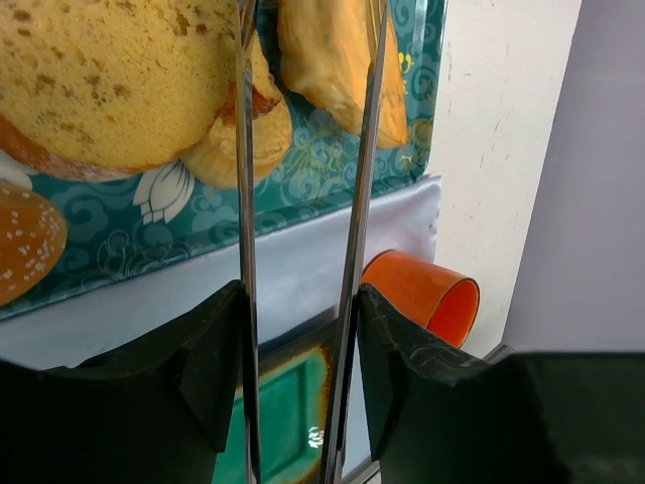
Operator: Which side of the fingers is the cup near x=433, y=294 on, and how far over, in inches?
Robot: Right 4.0 inches
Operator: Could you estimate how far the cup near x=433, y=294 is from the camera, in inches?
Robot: About 12.8 inches
